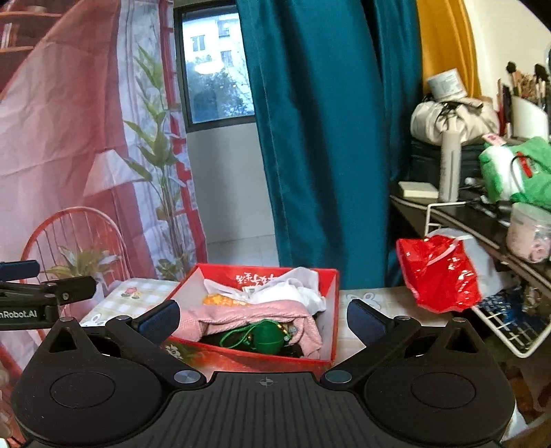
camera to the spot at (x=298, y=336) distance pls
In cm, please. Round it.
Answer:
38 centimetres.
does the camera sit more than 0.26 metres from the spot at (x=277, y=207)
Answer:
Yep
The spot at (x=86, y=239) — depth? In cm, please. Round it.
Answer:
Estimated at 63 centimetres.
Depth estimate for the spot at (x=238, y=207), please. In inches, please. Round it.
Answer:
87 inches.
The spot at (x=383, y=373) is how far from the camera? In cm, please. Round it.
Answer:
Roughly 5 centimetres.
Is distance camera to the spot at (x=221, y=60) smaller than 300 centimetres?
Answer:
Yep
